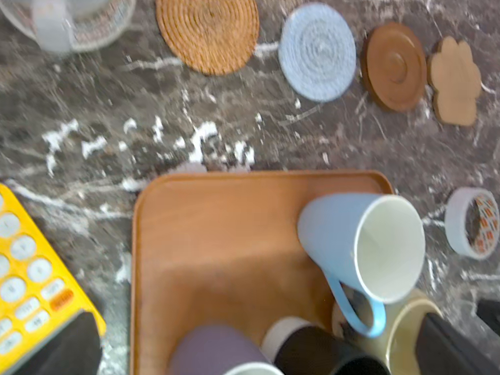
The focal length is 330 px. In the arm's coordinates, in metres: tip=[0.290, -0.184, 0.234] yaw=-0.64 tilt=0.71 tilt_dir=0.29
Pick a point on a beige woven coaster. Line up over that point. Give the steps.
Beige woven coaster: at (206, 8)
Spot straight below the gripper: (136, 225)
Offset right in the image ≈ 0.060 m
Offset up in the image ≈ 0.193 m
Image right, in the arm's axes = (cos(yaw), sin(yaw)) = (cos(-0.64), sin(-0.64)) = (0.802, -0.597)
Image up, in the arm's axes = (-sin(yaw), cos(yaw)) = (0.597, 0.802)
Move = offset right × image right + offset up × image up = 0.060 × (0.802, -0.597) + 0.193 × (0.597, 0.802) = (0.163, 0.119) m
Goal = tip + move = (0.290, -0.184) + (0.163, 0.119) = (0.453, -0.065) m
Distance to move = √(0.163² + 0.119²) = 0.202 m
Already lined up (within 0.02 m)? 0.202 ≥ 0.02, so no
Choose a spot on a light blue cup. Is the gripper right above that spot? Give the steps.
Light blue cup: at (342, 217)
Spot straight below the gripper: (136, 225)
Offset right in the image ≈ 0.159 m
Offset up in the image ≈ 0.005 m
Image right, in the arm's axes = (cos(yaw), sin(yaw)) = (cos(-0.64), sin(-0.64)) = (0.802, -0.597)
Image up, in the arm's axes = (-sin(yaw), cos(yaw)) = (0.597, 0.802)
Move = offset right × image right + offset up × image up = 0.159 × (0.802, -0.597) + 0.005 × (0.597, 0.802) = (0.131, -0.091) m
Goal = tip + move = (0.290, -0.184) + (0.131, -0.091) = (0.421, -0.275) m
Distance to move = √(0.131² + (-0.091)²) = 0.160 m
Lined up (within 0.02 m)? 0.160 ≥ 0.02, so no
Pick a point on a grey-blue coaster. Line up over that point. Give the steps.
Grey-blue coaster: at (315, 49)
Spot straight below the gripper: (136, 225)
Offset right in the image ≈ 0.190 m
Offset up in the image ≈ 0.174 m
Image right, in the arm's axes = (cos(yaw), sin(yaw)) = (cos(-0.64), sin(-0.64)) = (0.802, -0.597)
Image up, in the arm's axes = (-sin(yaw), cos(yaw)) = (0.597, 0.802)
Move = offset right × image right + offset up × image up = 0.190 × (0.802, -0.597) + 0.174 × (0.597, 0.802) = (0.256, 0.026) m
Goal = tip + move = (0.290, -0.184) + (0.256, 0.026) = (0.546, -0.158) m
Distance to move = √(0.256² + 0.026²) = 0.257 m
Already lined up (within 0.02 m)? 0.257 ≥ 0.02, so no
